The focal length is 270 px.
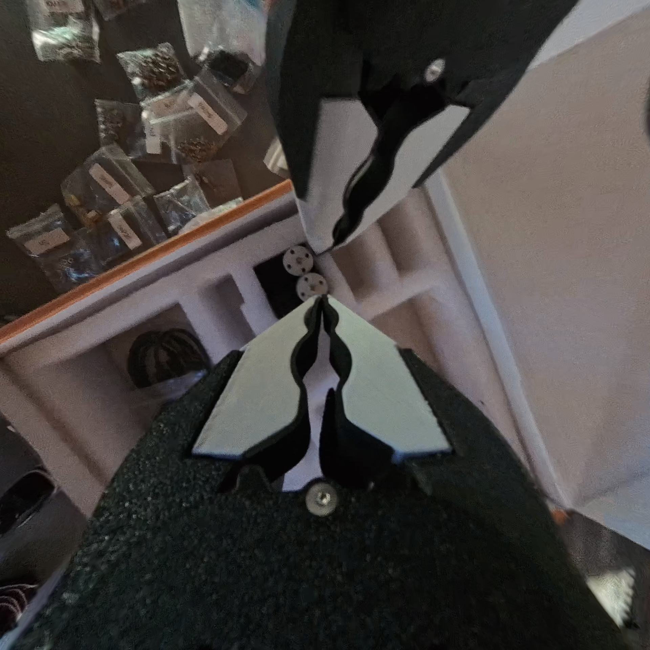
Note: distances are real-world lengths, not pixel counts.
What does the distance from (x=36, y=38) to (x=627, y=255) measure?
0.434m

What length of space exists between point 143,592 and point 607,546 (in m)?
2.384

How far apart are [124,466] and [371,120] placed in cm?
12.3

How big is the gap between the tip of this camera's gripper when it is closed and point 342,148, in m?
0.073

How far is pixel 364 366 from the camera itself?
3.46 inches

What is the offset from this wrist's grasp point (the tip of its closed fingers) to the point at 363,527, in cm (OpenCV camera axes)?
(0.7, 5.1, -10.5)

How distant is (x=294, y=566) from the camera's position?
4.3cm

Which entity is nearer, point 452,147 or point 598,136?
point 452,147

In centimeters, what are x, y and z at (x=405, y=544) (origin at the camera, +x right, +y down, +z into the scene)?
(1.3, 3.7, 4.5)

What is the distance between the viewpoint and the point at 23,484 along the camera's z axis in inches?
8.17

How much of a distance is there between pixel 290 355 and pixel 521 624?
0.074 metres

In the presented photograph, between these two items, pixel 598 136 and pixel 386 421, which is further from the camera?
pixel 598 136

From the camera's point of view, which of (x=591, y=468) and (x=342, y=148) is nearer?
(x=342, y=148)

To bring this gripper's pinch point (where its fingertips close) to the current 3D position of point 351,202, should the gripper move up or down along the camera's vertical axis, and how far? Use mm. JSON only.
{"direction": "up", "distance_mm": 50}

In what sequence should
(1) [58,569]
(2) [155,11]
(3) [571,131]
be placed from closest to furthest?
(3) [571,131] < (2) [155,11] < (1) [58,569]

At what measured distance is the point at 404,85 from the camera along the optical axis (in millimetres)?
104

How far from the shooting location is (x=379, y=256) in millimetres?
187

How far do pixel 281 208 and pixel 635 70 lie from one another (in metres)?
0.223

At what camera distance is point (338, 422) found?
0.258 ft

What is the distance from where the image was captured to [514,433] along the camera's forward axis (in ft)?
0.737

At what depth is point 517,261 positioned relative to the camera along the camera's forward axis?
184 millimetres

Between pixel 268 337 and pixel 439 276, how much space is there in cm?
14.4

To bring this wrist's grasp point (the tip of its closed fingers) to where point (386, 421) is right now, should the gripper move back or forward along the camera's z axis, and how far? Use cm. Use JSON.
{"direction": "back", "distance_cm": 8.2}

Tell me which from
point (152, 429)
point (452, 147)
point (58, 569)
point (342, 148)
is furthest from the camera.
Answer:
point (58, 569)

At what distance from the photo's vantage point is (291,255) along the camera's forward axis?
0.584 feet

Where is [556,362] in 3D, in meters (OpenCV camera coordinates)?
(0.170, 0.027, 0.200)

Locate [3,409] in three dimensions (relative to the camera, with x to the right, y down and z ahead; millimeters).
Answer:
(-177, 47, 150)
